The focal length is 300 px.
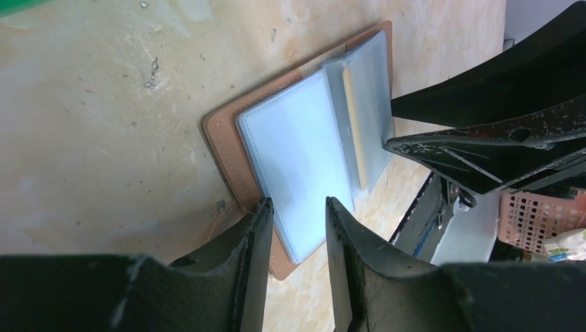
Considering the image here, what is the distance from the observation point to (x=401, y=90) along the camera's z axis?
25.6 cm

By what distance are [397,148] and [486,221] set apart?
24.63 inches

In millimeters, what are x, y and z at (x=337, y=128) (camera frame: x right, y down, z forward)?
(23, -22, 176)

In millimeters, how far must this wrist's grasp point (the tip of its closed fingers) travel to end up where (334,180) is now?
42

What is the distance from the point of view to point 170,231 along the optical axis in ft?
0.40

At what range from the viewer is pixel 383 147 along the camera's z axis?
22.2 cm

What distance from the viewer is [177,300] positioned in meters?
0.04

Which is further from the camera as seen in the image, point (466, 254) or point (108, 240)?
point (466, 254)

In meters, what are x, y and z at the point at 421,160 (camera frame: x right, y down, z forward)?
(0.090, -0.004, 0.216)

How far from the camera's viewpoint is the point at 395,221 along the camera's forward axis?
29.9cm

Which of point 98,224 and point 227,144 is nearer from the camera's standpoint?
point 98,224

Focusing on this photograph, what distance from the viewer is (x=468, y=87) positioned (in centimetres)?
20.0

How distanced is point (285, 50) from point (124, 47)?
0.07 metres

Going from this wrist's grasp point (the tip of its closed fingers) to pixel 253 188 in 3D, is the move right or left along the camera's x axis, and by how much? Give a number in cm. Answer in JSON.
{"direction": "left", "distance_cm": 2.1}

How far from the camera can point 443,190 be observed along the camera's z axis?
15.23 inches

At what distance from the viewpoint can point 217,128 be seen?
0.12 m

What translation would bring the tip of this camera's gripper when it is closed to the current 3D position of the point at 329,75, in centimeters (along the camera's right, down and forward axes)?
(1.8, -6.9, 1.6)

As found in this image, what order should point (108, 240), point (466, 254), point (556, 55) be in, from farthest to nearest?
point (466, 254)
point (556, 55)
point (108, 240)

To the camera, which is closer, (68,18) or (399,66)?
(68,18)

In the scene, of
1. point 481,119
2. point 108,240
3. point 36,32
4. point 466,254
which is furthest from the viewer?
point 466,254

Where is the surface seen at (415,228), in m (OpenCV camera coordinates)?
(0.134, 0.071, 0.339)

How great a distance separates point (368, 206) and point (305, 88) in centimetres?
13.3

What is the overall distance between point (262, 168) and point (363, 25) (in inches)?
4.91

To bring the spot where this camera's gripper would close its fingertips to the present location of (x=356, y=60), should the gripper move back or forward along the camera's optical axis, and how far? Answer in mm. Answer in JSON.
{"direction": "forward", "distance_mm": 26}

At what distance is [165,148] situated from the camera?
114 millimetres

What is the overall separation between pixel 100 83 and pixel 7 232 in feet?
0.17
